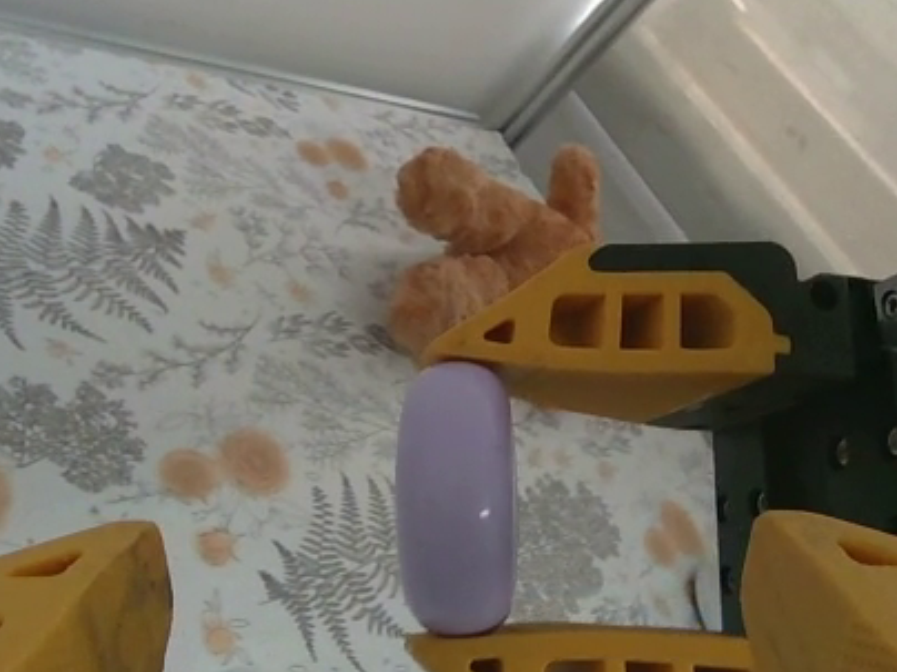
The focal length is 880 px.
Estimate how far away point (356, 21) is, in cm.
81.8
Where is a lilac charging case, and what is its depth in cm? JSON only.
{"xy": [456, 491], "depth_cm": 14.2}
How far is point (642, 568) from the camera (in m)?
0.611
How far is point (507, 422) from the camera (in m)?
0.155
